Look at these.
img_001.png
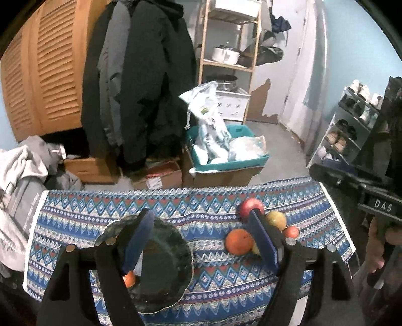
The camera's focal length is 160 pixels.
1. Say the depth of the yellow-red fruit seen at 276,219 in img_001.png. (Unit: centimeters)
36.9 cm
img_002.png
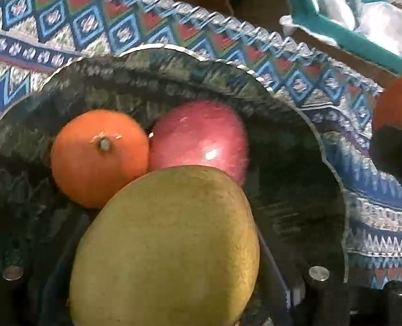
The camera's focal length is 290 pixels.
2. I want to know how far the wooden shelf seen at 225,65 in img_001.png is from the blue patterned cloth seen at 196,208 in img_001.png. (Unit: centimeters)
69.7 cm
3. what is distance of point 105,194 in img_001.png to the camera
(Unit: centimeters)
40.4 cm
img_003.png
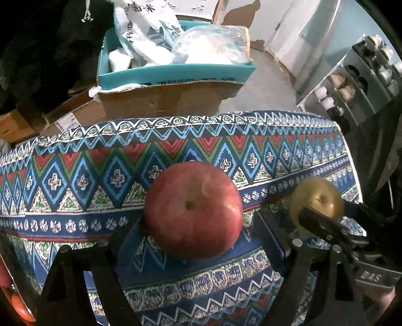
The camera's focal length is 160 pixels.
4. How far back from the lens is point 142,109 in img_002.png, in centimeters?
22.3 cm
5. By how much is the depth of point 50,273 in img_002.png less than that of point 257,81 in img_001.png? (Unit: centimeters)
135.9 cm
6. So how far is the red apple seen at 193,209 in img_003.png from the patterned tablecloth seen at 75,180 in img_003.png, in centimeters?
11.6 cm
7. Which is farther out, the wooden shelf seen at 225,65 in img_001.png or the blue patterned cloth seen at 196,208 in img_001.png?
the wooden shelf
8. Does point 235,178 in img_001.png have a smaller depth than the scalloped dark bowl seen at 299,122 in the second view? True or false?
false
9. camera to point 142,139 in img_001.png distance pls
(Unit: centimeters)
57.6 cm
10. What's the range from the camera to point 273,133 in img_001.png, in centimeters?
165.1 cm
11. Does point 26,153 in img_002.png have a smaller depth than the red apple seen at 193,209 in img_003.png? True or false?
false
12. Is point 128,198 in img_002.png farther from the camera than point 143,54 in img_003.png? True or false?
false
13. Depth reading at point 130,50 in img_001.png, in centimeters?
36.2 cm
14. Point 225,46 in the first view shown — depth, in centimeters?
61.7 cm
